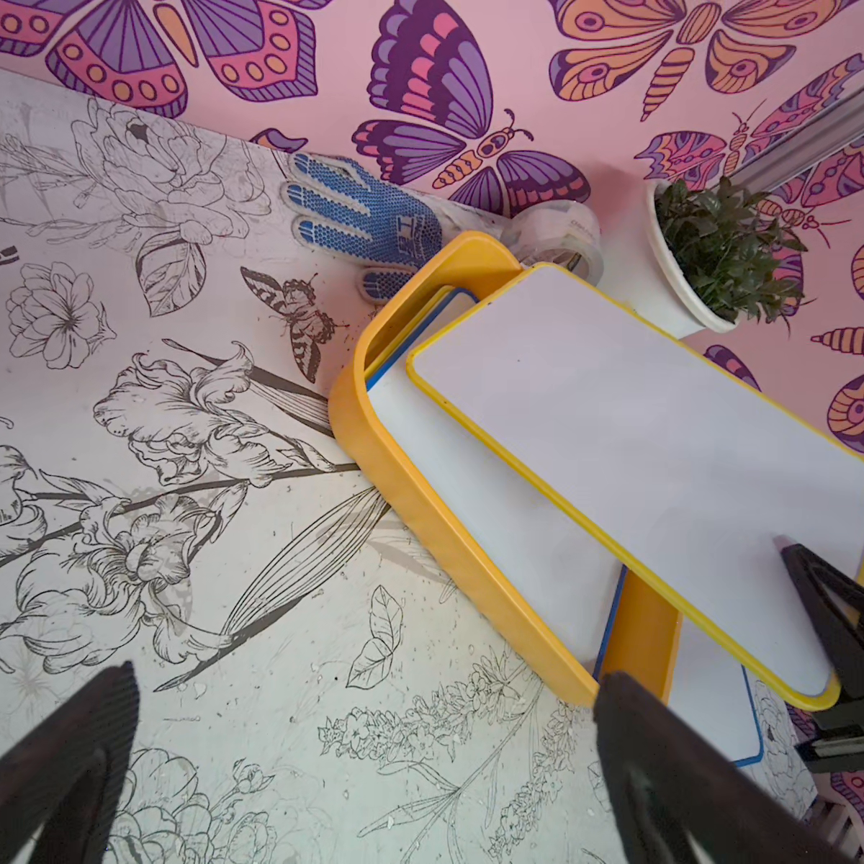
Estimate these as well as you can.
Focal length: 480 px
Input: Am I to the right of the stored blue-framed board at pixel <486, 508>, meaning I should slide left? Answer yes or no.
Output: No.
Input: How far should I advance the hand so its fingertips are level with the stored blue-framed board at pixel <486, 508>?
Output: I'd say 10.4 inches.
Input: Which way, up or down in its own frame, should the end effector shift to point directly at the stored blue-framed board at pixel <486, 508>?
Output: Move down.
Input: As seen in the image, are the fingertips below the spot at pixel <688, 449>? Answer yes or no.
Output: Yes.
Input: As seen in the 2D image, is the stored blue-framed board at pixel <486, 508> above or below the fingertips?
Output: The stored blue-framed board at pixel <486, 508> appears above the fingertips in the 2D image.
